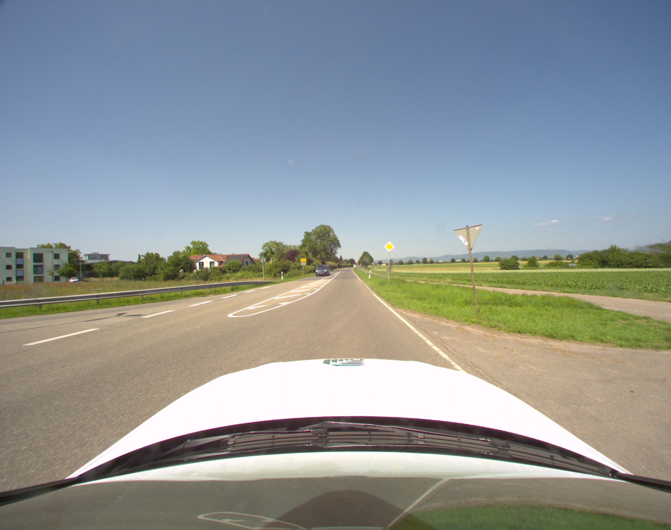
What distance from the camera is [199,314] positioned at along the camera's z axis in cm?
897

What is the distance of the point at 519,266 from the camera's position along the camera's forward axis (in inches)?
2723

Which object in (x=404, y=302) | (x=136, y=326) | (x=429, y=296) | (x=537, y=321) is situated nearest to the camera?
(x=537, y=321)

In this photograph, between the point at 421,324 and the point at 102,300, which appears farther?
the point at 102,300

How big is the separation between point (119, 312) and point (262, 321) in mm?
7975

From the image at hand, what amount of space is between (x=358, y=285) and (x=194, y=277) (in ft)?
171

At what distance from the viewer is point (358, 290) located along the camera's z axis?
1577 cm

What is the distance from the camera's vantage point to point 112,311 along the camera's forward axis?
434 inches

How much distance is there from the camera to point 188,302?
1333 centimetres

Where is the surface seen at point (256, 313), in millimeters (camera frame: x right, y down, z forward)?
(-2774, 1642, 8351)

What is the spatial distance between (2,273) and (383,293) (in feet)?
303

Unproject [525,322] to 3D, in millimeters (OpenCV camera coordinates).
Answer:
(4854, 1525, 6585)

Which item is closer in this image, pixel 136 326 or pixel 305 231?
pixel 136 326

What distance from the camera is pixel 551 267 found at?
2796 inches

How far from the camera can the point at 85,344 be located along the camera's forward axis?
5660 millimetres

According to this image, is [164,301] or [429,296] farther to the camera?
[164,301]

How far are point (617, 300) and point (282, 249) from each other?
58558mm

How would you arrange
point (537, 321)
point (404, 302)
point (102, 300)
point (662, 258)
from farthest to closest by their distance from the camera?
point (662, 258) > point (102, 300) > point (404, 302) > point (537, 321)

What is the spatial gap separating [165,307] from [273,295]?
5.12 meters

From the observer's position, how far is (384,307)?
29.3 feet

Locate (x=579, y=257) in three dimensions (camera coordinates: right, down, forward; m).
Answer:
(65.30, -1.69, 68.63)

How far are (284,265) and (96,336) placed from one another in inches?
1623

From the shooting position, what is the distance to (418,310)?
26.5 feet
